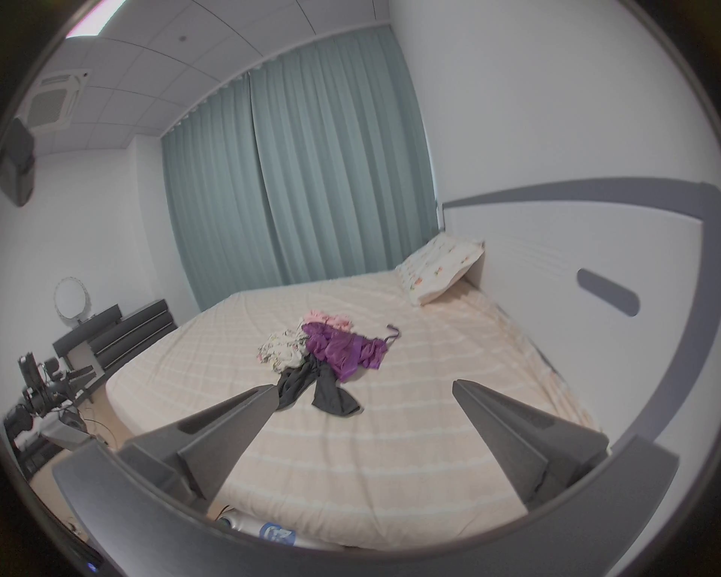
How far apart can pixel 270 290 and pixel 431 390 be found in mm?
1574

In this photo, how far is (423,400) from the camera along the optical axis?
0.411 metres

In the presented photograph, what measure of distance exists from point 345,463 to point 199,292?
10.240 ft

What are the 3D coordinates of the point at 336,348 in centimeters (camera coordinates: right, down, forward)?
(-6.8, 17.2, 55.1)

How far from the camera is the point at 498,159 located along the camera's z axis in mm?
480

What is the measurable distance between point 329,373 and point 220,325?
0.969m

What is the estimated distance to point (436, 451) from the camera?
288 millimetres

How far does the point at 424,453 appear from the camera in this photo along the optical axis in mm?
291

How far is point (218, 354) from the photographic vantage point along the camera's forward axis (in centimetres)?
75.0

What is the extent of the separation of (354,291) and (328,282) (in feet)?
1.267

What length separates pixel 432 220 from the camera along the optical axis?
1.643 metres

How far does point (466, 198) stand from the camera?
2.713ft

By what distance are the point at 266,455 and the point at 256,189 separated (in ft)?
7.055

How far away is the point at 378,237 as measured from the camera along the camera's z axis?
1.740 meters

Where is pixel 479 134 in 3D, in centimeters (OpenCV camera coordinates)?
(46.3, -59.7, 55.3)

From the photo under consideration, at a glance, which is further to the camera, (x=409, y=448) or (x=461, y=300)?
(x=461, y=300)

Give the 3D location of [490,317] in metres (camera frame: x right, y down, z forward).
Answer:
(0.495, 0.107, 0.648)

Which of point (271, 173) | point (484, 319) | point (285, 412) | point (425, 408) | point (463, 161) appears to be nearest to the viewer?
point (425, 408)

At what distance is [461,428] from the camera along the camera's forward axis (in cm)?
31.7

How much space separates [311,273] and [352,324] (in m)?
1.263

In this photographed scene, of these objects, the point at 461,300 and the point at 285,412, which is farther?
the point at 461,300

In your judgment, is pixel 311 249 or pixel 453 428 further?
pixel 311 249

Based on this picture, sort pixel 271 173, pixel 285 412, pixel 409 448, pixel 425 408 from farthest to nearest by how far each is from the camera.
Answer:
pixel 271 173
pixel 285 412
pixel 425 408
pixel 409 448
